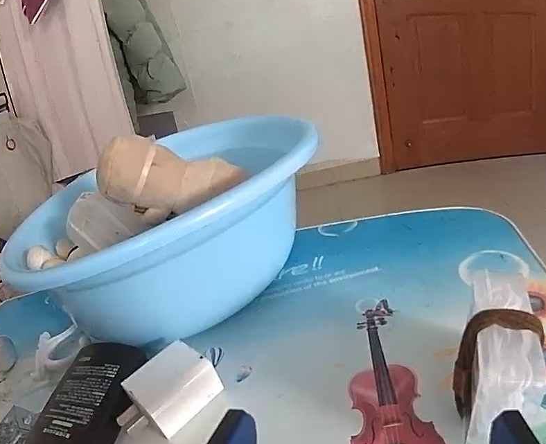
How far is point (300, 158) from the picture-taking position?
24.3 cm

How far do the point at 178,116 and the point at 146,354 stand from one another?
56.34 inches

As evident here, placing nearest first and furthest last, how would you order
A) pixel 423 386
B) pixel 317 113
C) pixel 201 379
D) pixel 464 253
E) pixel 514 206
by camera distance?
1. pixel 423 386
2. pixel 201 379
3. pixel 464 253
4. pixel 514 206
5. pixel 317 113

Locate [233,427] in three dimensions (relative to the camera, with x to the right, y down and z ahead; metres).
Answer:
(-0.011, 0.050, 0.096)

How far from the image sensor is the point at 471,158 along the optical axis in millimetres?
1682

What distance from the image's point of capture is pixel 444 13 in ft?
4.66

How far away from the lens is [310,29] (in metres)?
1.50

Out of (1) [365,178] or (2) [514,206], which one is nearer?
(2) [514,206]

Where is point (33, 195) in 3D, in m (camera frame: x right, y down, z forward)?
(-0.613, -0.094, 0.960)

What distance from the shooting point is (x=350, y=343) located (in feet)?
0.76

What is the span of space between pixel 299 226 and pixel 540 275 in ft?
4.24

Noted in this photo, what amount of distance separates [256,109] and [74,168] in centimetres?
82.7

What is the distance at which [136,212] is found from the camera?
274mm

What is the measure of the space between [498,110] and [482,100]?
9.0 cm

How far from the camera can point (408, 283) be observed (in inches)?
10.42

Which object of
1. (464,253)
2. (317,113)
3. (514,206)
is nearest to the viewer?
(464,253)

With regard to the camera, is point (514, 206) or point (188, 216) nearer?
point (188, 216)

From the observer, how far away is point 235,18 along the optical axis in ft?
4.88

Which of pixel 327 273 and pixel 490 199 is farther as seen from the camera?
pixel 490 199

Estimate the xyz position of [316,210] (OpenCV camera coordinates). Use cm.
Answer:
(16.1, -4.2, 159.9)

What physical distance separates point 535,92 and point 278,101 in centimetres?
107.9

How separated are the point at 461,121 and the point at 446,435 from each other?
169.6 centimetres

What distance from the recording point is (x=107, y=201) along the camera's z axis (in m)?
0.27
